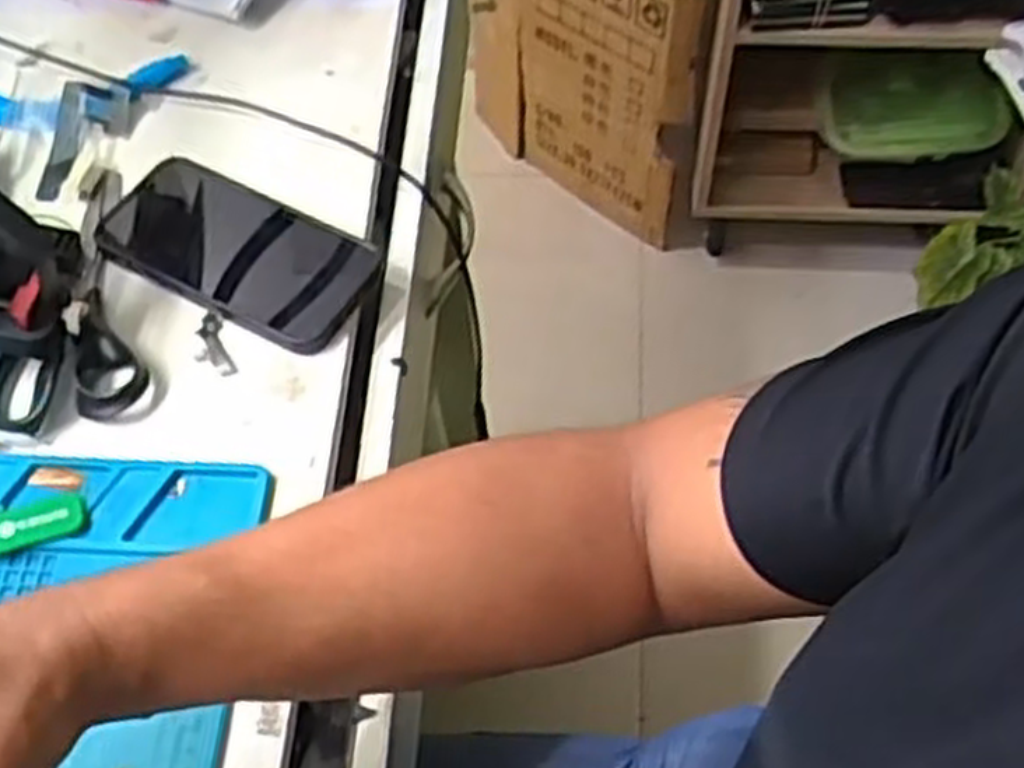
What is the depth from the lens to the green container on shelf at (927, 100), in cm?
130.0
